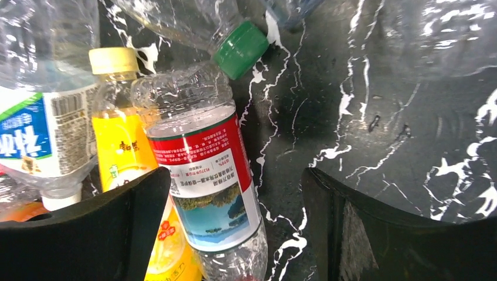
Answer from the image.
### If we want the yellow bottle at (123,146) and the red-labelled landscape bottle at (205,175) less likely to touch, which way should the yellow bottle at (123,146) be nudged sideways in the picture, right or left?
left

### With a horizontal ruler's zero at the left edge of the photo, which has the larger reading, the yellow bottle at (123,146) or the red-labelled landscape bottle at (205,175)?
the red-labelled landscape bottle

